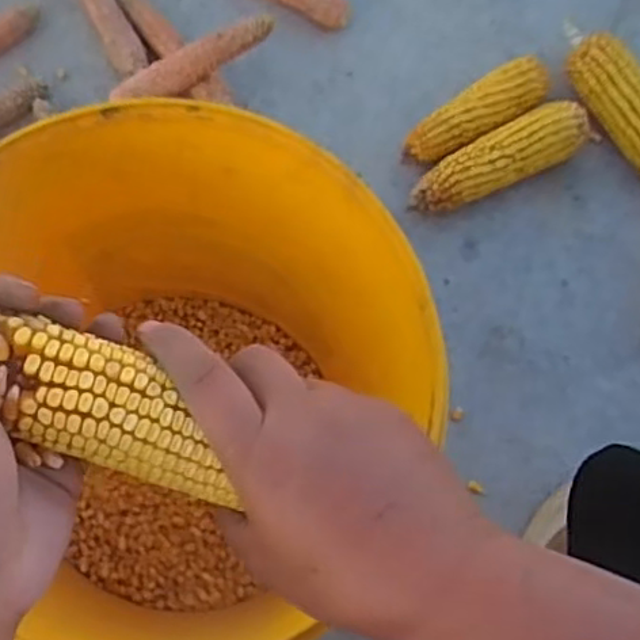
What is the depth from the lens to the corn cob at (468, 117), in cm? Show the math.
Opposite edges: (403, 149), (547, 69)
True size across the line of sight ≈ 15.5 cm
Apparent size = √((547 − 403)² + (149 − 69)²) = 165 px
Focal length ≈ 820 px
Depth = focal length × true size ÷ apparent size = 820 × 15.5 ÷ 165 = 77.0 cm
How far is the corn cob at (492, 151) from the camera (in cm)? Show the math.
Opposite edges: (410, 205), (587, 116)
True size across the line of sight ≈ 18.4 cm
Apparent size = √((587 − 410)² + (205 − 116)²) = 198 px
Depth = focal length × true size ÷ apparent size = 820 × 18.4 ÷ 198 = 76.2 cm
